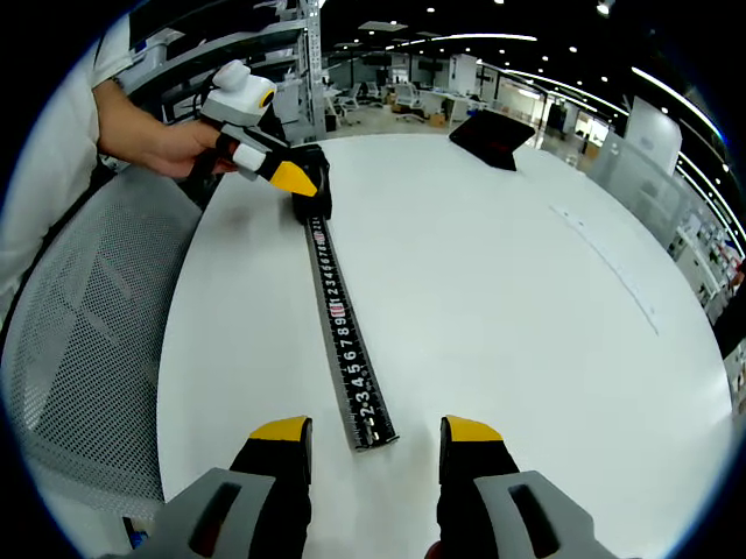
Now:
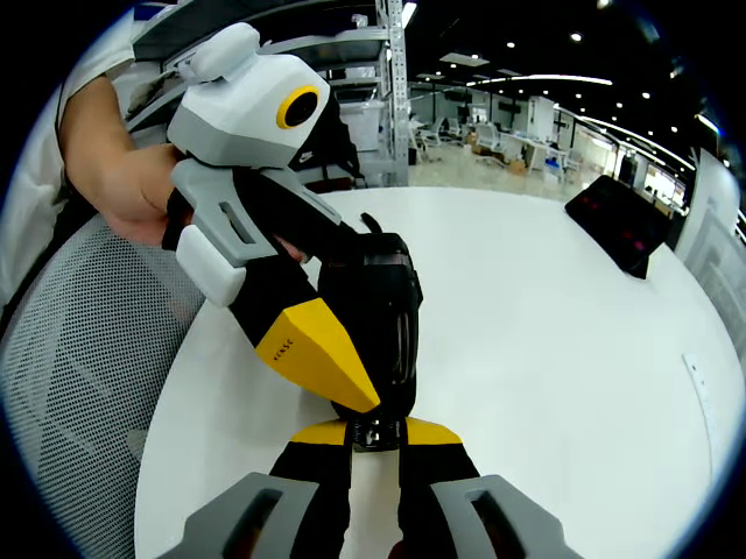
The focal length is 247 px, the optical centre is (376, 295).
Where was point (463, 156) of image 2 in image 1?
[382, 116]
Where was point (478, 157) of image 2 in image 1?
[397, 116]
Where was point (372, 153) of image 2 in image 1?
[294, 123]
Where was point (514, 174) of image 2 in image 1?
[435, 127]
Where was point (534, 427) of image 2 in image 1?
[405, 219]
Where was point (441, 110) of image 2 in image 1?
[359, 75]
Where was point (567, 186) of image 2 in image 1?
hidden
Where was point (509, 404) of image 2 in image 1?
[389, 212]
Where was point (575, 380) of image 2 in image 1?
[433, 204]
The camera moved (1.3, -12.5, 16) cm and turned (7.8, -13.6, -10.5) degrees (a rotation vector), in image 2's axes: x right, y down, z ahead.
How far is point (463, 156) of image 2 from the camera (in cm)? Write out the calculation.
Match in image 1: (382, 116)
Lens distortion: too large to triangulate
Depth ≈ 374.0 cm
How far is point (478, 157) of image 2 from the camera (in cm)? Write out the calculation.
Match in image 1: (397, 116)
Lens distortion: too large to triangulate
Depth ≈ 373.2 cm
